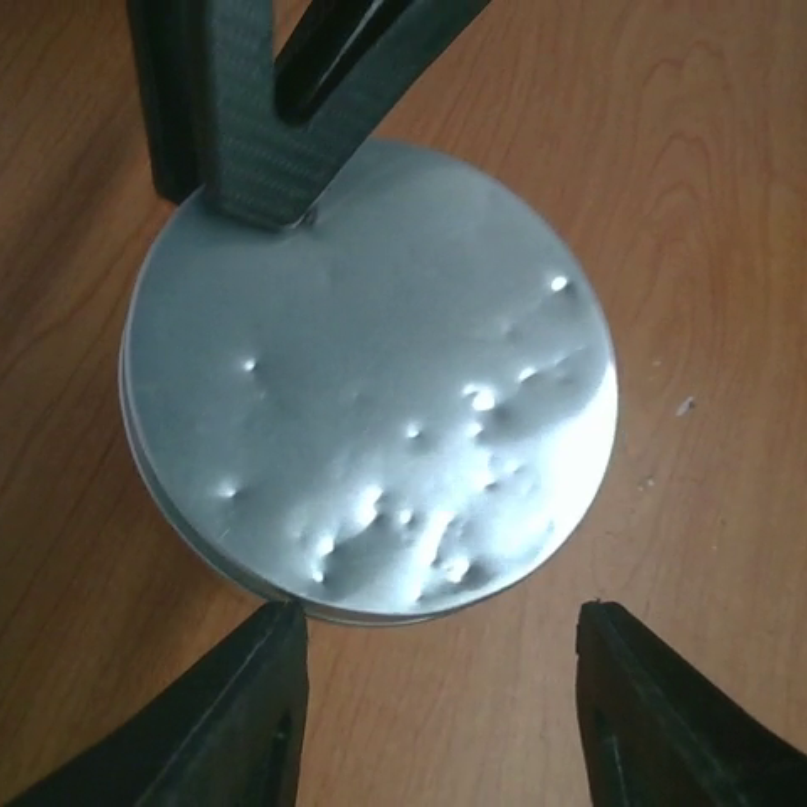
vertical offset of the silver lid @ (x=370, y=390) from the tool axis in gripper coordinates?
Up by 3.0 cm.
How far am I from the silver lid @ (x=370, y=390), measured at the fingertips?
4.0 cm.
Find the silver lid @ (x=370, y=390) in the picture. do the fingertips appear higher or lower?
Lower.
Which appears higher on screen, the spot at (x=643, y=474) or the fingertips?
The spot at (x=643, y=474).
